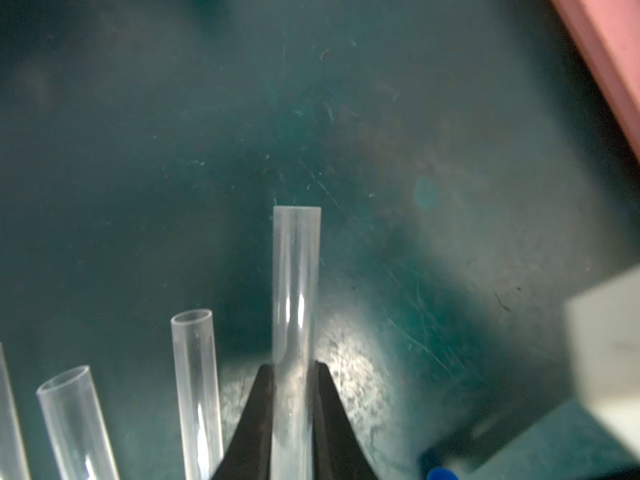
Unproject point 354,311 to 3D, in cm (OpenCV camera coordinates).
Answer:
(1.4, 2.9, 12.1)

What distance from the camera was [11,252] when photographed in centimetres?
8.8

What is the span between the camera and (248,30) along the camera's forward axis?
4.12 inches

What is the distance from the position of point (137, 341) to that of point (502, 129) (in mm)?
181

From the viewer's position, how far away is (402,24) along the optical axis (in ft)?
0.393

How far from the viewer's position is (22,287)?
3.52 inches

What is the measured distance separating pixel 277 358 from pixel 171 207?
2.85 inches

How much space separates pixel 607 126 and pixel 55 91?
0.245 metres

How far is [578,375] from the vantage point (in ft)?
0.488

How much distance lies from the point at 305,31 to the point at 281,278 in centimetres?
9.7

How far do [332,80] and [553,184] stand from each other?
0.379 ft

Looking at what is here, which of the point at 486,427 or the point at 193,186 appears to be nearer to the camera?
the point at 193,186

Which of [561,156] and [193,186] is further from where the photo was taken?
[561,156]

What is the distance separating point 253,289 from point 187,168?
0.174ft

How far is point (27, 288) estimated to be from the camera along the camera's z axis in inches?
3.54

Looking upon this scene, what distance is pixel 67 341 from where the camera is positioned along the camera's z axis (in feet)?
0.308

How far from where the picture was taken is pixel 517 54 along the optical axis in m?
0.133

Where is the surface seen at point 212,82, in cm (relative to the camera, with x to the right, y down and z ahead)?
(-4.4, -5.9, 10.2)

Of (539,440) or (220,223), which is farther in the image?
(539,440)

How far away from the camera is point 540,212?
13.9cm

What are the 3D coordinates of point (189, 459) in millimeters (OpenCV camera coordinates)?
(-54, 84, 106)
